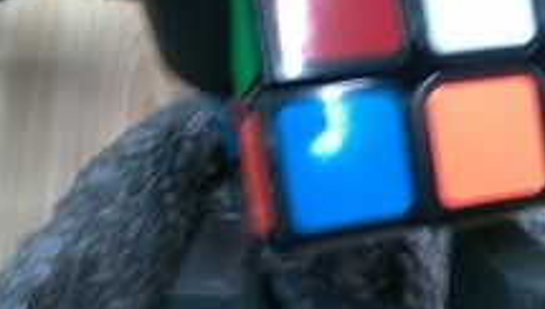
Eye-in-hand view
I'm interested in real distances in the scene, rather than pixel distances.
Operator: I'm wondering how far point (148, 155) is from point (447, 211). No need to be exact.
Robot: 7 cm
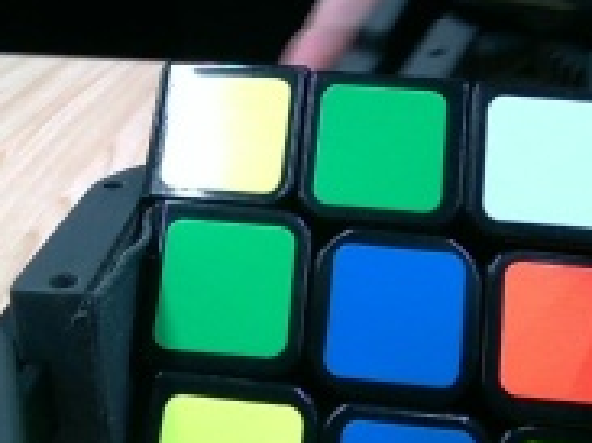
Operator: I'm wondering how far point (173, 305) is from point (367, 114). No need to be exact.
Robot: 4 cm
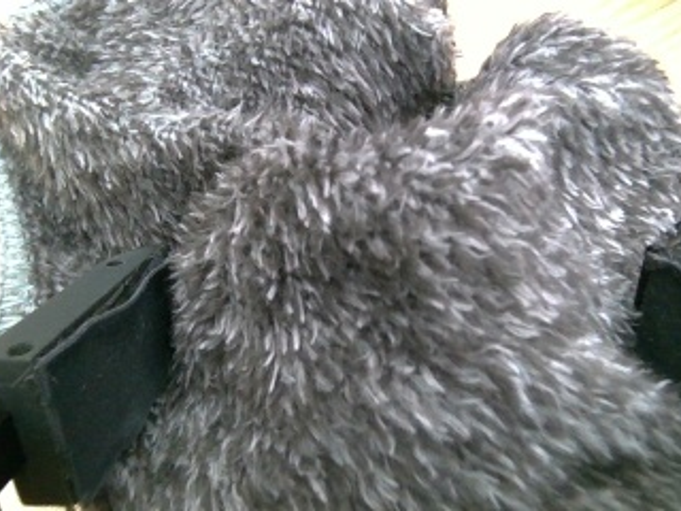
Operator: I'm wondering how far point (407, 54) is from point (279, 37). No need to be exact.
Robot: 3 cm
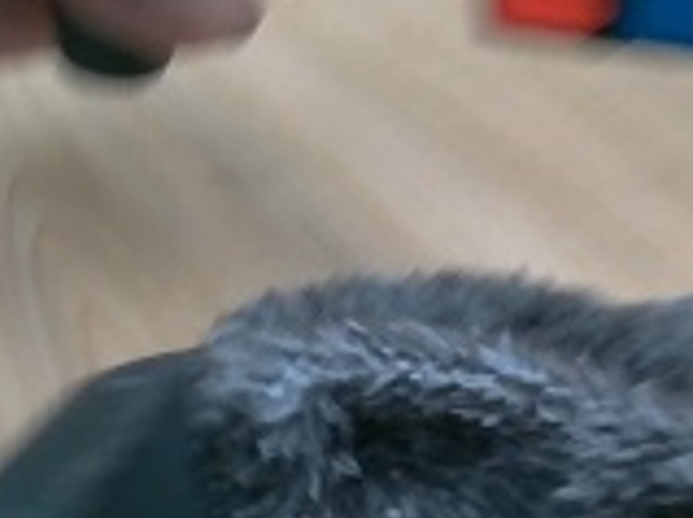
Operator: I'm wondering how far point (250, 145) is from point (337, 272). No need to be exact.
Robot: 7 cm
